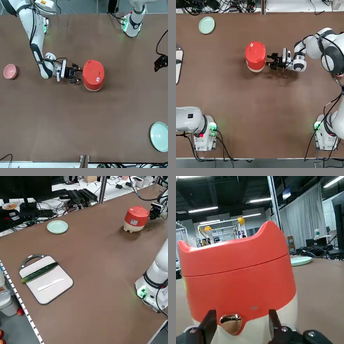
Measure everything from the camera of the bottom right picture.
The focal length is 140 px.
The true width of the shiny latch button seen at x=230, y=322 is 2.5 cm.
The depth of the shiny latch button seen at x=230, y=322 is 16.1 cm.
